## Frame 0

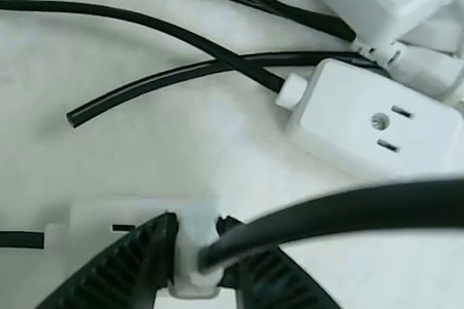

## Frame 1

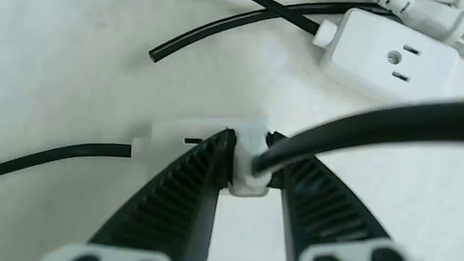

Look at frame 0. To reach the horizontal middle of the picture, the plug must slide left.
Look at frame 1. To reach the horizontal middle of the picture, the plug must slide left.
